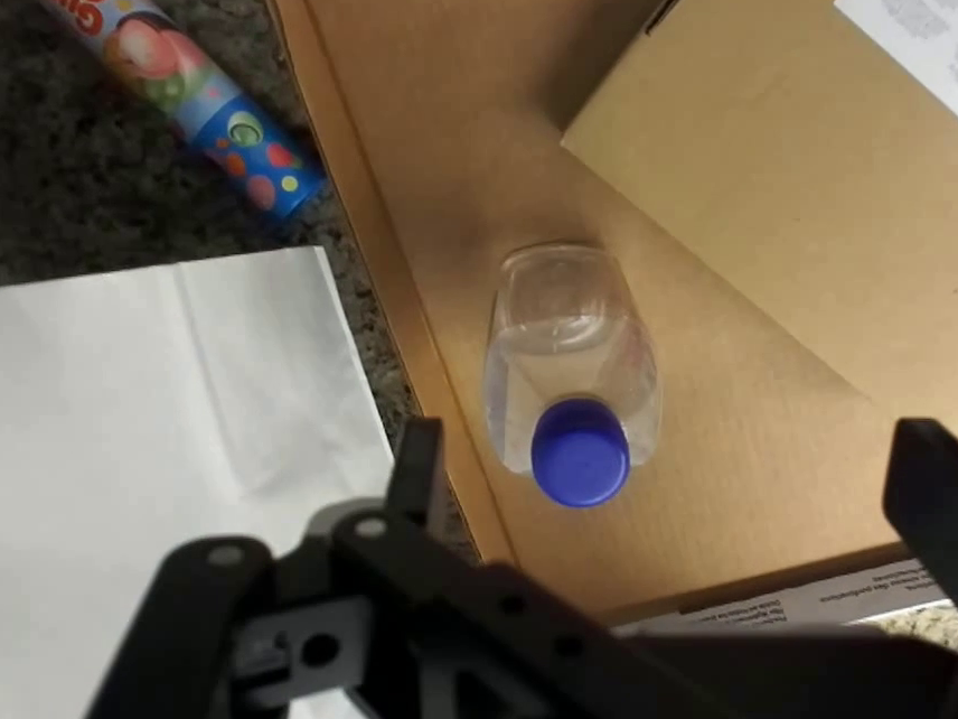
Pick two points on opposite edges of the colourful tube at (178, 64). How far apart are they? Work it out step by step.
True size ≈ 3.2 cm
Opposite edges: (147, 97), (197, 45)
Size in the image = sqrt((197 - 147)^2 + (97 - 45)^2) = 72 px
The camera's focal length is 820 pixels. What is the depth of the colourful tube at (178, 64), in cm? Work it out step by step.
Depth = focal length * true size / size in the image = 820 * 3.2 / 72 = 36.4 cm
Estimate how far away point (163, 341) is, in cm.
22.6
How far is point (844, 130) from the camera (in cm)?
34.2
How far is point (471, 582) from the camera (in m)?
0.10
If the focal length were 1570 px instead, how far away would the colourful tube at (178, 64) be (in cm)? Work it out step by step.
Depth = focal length * true size / size in the image = 1570 * 3.2 / 72 = 69.8 cm
